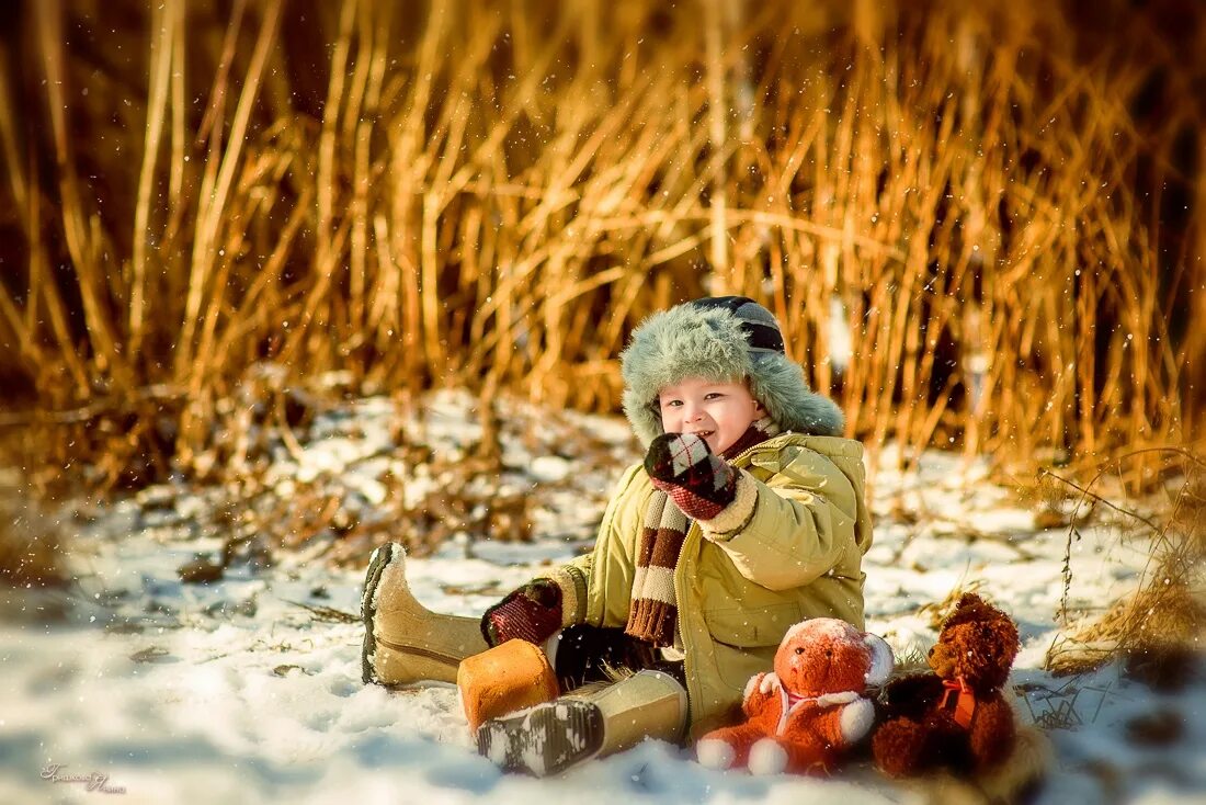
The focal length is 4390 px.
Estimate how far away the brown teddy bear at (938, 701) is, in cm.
528.6
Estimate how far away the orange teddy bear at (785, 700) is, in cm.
531.7
